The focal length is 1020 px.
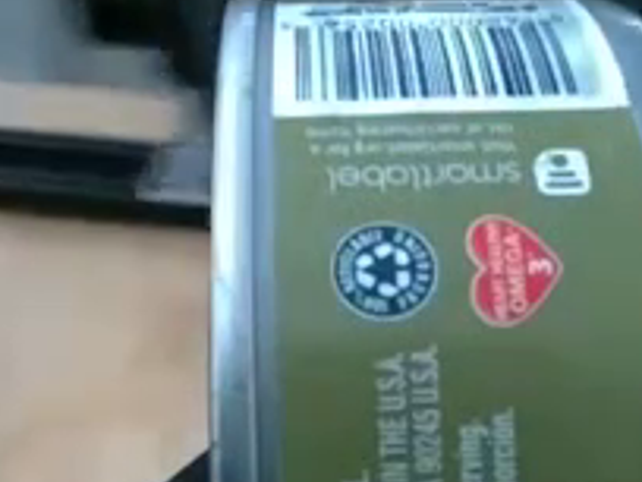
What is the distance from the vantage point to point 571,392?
0.069 m

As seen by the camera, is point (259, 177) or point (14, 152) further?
point (14, 152)

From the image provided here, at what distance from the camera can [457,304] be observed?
0.071 metres

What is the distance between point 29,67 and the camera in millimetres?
2655

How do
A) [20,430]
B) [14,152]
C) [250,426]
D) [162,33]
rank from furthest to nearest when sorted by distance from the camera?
[14,152] → [20,430] → [162,33] → [250,426]

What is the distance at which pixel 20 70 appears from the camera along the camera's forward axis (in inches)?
103.61

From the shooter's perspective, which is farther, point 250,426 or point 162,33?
point 162,33

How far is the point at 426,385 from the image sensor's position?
0.227ft

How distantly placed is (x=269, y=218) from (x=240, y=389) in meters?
0.013

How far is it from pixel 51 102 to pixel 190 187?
0.169 m

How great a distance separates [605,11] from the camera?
0.089 m

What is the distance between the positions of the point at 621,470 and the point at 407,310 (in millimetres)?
18

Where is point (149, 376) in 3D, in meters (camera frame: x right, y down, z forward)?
(-0.084, 0.066, 0.501)

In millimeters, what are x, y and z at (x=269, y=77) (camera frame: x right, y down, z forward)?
(-4, -13, 84)

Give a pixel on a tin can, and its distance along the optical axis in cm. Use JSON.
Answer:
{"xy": [479, 382], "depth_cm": 6.9}

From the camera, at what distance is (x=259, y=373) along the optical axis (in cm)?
7.0

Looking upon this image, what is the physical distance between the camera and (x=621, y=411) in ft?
0.225
